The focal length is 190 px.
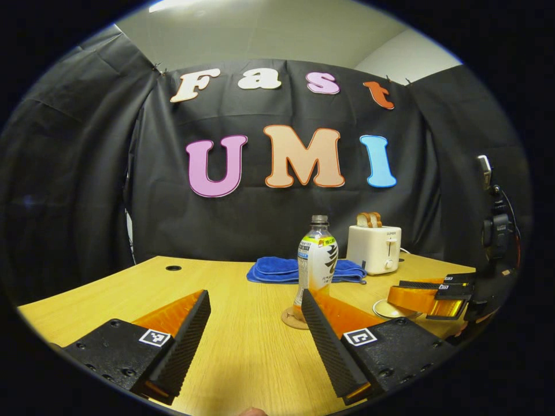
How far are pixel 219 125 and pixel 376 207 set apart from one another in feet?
2.873

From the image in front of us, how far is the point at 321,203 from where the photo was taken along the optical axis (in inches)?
31.64

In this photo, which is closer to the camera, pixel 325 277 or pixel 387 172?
pixel 325 277

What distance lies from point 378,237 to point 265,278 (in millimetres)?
368

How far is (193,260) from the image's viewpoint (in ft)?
2.178

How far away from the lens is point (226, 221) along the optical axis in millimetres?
743

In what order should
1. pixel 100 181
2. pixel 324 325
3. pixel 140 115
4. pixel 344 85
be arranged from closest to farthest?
pixel 324 325 → pixel 100 181 → pixel 140 115 → pixel 344 85

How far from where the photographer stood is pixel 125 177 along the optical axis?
0.645m

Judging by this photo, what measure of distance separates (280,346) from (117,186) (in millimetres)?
904

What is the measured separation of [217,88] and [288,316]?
3.768 ft

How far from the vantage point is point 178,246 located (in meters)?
0.704

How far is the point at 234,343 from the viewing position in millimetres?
202

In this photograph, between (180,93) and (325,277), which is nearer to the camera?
(325,277)

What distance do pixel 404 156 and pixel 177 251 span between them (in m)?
1.335

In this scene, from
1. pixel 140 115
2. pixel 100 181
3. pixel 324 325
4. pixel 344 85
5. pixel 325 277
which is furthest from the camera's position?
pixel 344 85

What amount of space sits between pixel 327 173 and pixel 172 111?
2.859 feet

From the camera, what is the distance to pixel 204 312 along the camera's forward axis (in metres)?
0.114

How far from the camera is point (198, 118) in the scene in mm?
753

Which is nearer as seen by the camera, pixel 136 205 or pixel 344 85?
pixel 136 205

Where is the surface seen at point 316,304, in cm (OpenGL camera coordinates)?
(3.1, -8.0, -11.8)

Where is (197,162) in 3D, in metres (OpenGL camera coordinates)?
(-0.352, 0.236, -0.745)

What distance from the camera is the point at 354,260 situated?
1.968 feet

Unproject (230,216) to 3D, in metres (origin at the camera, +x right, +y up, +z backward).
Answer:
(-0.194, -0.042, -0.746)
